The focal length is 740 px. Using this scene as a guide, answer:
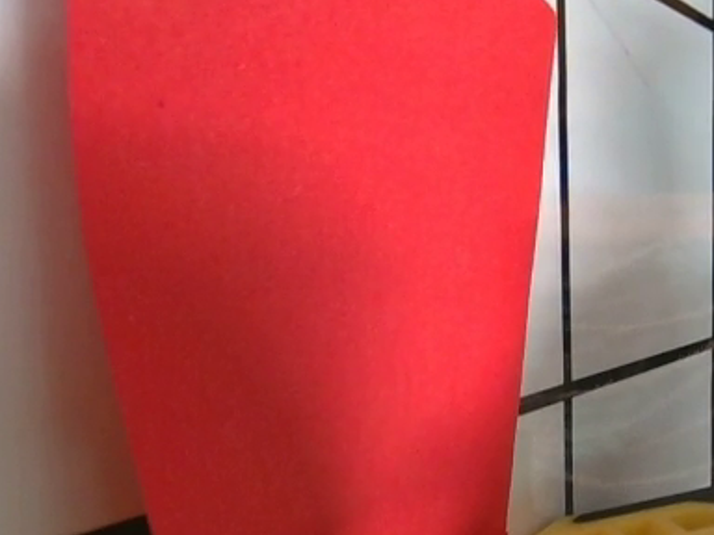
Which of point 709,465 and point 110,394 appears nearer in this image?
point 110,394

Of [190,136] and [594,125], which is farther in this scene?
[594,125]

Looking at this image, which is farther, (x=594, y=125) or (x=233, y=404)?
(x=594, y=125)

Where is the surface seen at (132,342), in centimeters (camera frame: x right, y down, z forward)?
(-2.3, 0.8, 7.6)

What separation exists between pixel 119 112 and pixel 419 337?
0.059m

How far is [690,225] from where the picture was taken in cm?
22.3

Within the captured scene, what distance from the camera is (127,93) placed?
0.077 m

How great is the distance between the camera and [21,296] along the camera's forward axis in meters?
0.079

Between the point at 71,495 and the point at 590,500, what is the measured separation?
13.3cm

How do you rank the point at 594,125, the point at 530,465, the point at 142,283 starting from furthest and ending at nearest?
the point at 594,125 → the point at 530,465 → the point at 142,283

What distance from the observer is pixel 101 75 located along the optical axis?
0.075 meters

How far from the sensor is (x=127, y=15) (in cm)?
7.9

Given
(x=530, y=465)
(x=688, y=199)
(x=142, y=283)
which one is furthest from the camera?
(x=688, y=199)

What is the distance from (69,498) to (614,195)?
0.485 feet

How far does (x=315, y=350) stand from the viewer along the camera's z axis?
9.7cm

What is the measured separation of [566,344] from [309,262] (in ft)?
0.295

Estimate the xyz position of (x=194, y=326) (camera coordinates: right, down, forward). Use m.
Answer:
(-0.018, 0.007, 0.082)

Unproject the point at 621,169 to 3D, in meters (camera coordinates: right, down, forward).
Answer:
(0.067, -0.024, 0.188)

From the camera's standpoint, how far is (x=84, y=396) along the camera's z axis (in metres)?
0.084

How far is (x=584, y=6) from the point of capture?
0.174 m

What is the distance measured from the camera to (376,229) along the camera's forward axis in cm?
10.8

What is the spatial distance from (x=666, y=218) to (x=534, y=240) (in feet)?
0.271

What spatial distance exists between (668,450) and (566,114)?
0.108 meters
